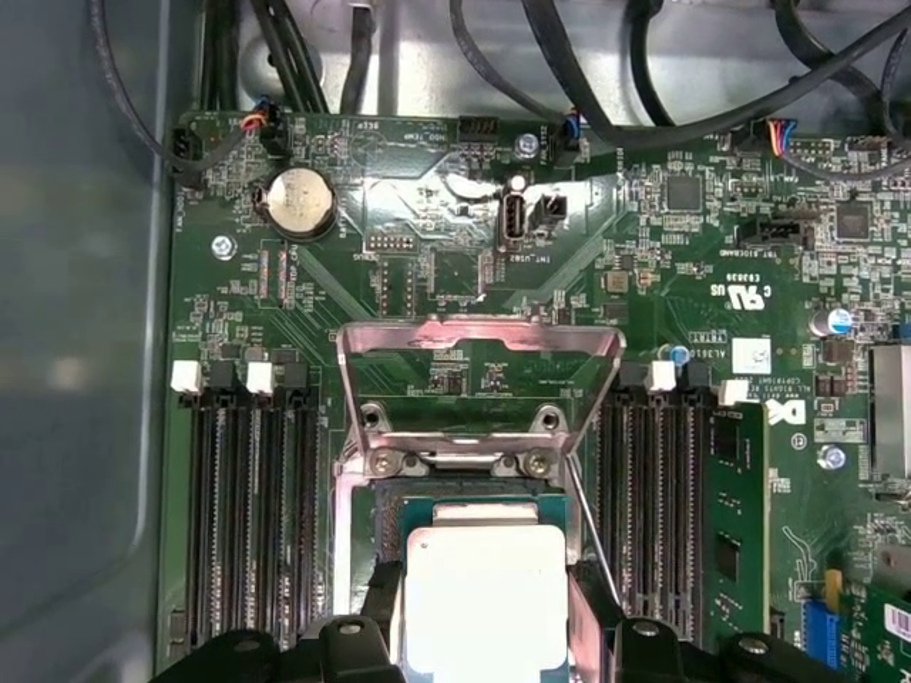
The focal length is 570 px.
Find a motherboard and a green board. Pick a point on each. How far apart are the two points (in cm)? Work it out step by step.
Motherboard: pixel (742, 451), depth: about 15.8 cm
Green board: pixel (646, 259), depth: about 18.3 cm
Offset in the image plane: about 6.1 cm
Depth offset = 18.3 - 15.8 = 2.5 cm
Straight-line distance = sqrt(offset in the image plane^2 + depth offset^2) = sqrt(6.1^2 + 2.5^2) = 6.6 cm
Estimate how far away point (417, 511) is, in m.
0.155
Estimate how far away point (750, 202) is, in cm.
18.6
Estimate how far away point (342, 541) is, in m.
0.172
